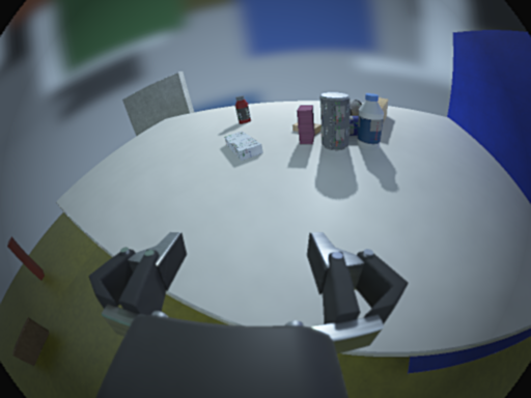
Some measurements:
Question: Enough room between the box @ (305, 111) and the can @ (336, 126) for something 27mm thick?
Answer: No.

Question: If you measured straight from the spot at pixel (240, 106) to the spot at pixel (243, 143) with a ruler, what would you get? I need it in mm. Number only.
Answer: 254

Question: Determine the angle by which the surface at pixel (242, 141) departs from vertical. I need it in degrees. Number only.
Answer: 90

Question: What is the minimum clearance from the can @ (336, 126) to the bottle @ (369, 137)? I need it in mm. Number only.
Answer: 24

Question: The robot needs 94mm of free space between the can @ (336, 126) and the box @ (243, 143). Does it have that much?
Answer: Yes.

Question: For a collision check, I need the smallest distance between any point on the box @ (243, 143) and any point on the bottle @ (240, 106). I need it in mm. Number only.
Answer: 149

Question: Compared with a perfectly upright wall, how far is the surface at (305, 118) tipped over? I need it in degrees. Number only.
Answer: 0

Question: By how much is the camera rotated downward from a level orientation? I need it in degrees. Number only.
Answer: 39

